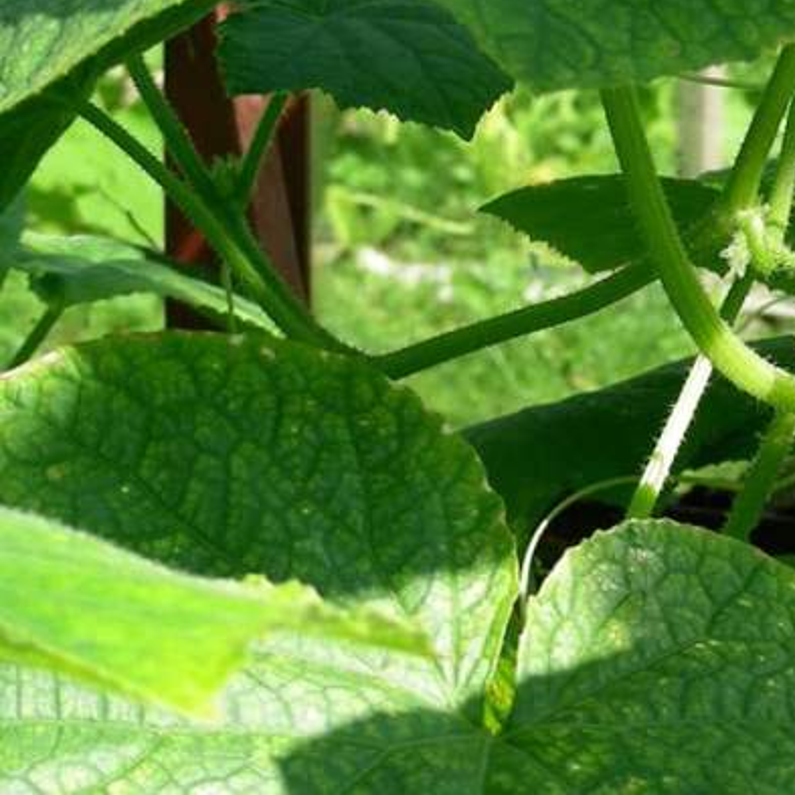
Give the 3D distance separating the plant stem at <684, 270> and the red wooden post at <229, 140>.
48.1 centimetres.
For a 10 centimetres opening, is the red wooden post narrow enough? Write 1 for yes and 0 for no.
1
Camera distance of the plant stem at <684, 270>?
86.5 centimetres.
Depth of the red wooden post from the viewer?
131.2 centimetres.
